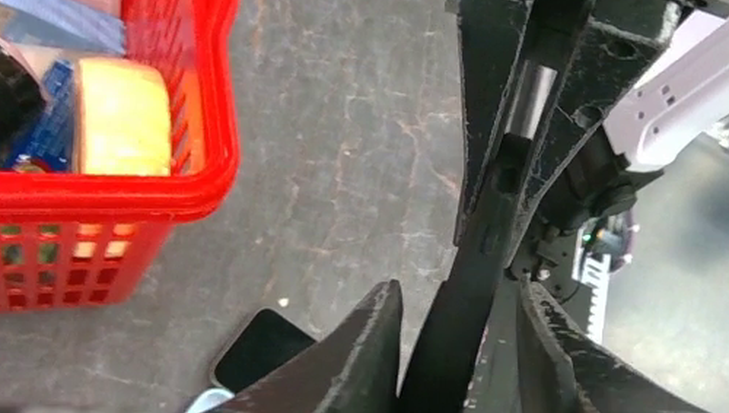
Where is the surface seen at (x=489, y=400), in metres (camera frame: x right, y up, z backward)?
(0.109, -0.170, -0.540)

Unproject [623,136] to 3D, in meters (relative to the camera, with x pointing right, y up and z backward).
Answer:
(0.216, 0.059, -0.501)

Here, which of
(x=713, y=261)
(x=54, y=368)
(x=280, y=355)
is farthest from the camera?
(x=713, y=261)

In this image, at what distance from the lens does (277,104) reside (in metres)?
0.60

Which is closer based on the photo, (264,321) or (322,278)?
(264,321)

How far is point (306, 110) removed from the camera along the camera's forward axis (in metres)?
0.61

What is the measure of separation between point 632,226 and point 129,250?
525 mm

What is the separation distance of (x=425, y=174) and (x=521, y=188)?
42.3 cm

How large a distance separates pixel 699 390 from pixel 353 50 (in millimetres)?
510

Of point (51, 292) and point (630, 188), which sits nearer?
point (51, 292)

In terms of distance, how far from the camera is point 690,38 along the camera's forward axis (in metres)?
0.77

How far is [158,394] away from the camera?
0.46 meters

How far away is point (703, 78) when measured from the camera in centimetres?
43.6

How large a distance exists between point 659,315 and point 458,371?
0.59 meters

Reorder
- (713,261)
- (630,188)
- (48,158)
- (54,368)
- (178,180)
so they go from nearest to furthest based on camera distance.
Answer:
(178,180) < (48,158) < (54,368) < (630,188) < (713,261)

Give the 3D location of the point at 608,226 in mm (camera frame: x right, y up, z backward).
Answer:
(263, -22, -649)

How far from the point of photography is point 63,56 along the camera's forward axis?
0.50 metres

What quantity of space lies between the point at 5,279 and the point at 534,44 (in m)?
0.32

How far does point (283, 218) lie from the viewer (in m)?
0.55

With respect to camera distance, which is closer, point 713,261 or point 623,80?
point 623,80

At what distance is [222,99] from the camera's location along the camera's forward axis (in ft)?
0.97

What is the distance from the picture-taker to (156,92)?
0.35m

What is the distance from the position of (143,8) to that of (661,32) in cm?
38.7
